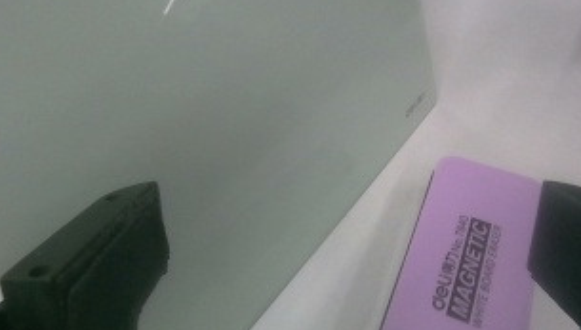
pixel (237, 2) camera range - 14.2 centimeters
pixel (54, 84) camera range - 10.9 centimeters
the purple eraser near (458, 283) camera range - 16.1 centimeters
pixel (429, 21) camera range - 31.3 centimeters
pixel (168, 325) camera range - 15.3 centimeters
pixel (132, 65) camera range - 12.2 centimeters
